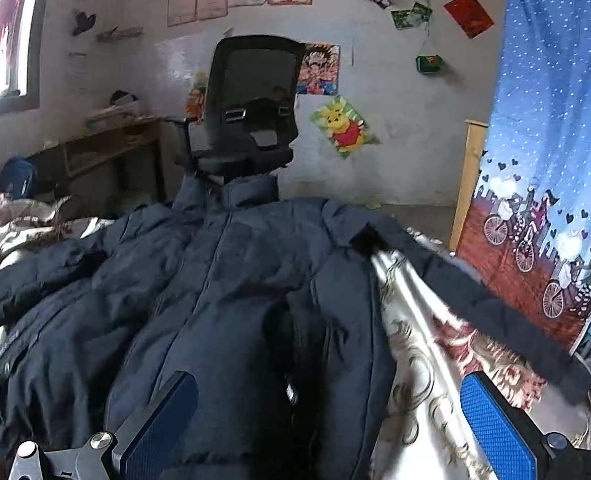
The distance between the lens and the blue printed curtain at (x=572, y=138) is 49 centimetres.
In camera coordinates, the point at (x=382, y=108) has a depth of 192 centimetres.
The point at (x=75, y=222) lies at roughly 65 centimetres from the camera.
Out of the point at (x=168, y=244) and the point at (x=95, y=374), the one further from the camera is the point at (x=168, y=244).
